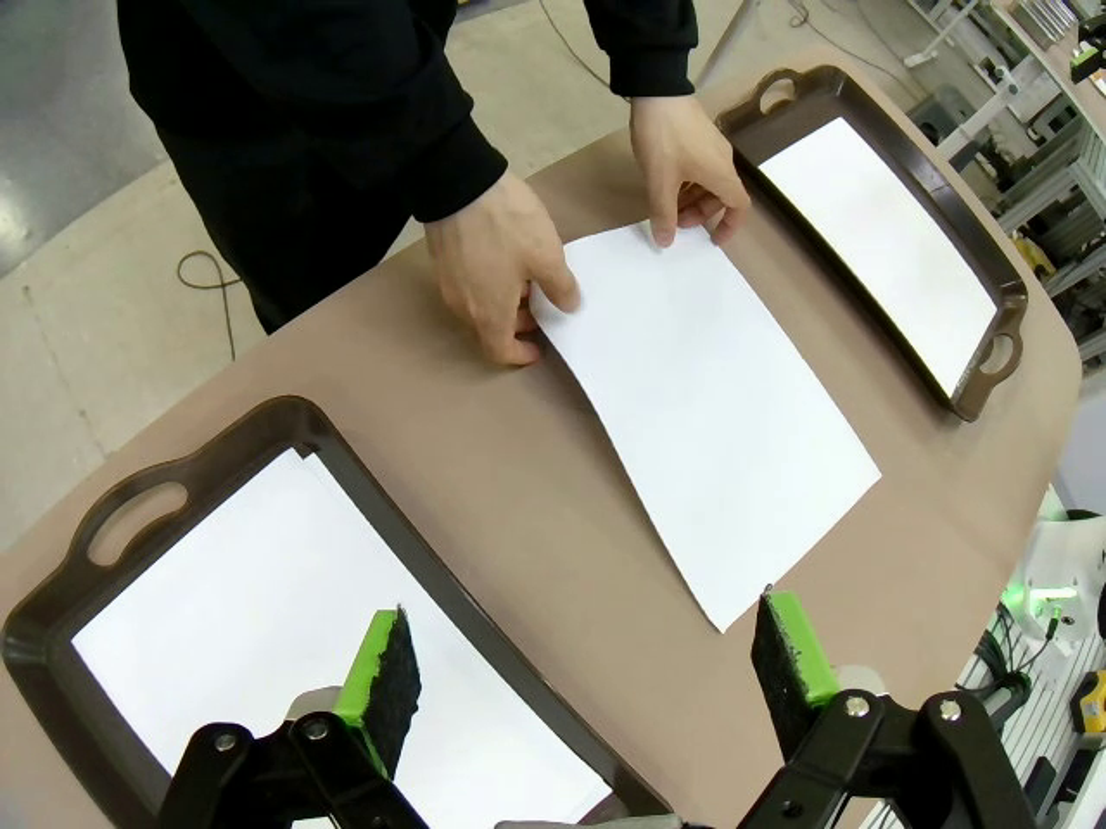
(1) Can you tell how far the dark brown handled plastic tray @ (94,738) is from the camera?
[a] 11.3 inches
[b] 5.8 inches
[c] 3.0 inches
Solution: a
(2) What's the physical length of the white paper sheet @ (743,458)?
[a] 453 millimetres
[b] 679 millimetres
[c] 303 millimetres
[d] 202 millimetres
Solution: c
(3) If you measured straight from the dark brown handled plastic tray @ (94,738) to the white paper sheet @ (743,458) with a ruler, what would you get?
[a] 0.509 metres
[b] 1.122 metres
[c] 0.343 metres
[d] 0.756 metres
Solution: a
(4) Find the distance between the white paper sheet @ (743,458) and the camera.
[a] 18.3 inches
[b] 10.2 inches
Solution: a
